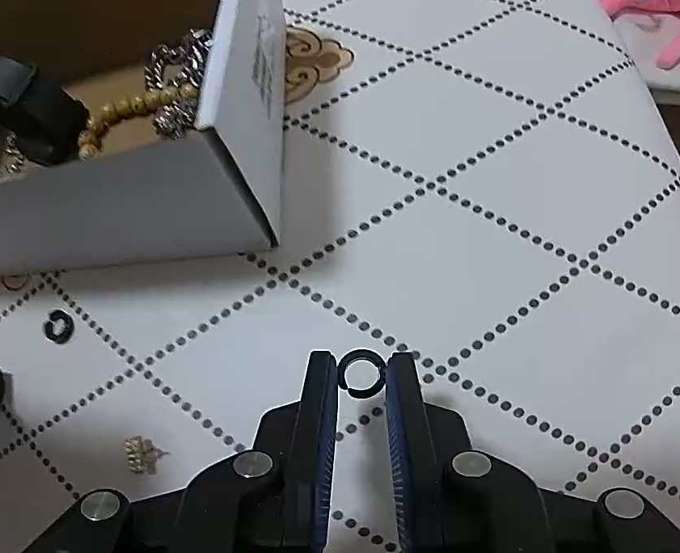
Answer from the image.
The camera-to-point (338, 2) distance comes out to 22.2 cm.
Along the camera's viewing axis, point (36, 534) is 15.0 cm out.
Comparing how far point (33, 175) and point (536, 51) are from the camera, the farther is point (536, 51).
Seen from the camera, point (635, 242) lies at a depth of 15.8 cm.
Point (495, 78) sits 19.2 cm from the camera.
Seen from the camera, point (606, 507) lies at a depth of 6.1 cm.
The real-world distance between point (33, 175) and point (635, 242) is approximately 19.8 cm.
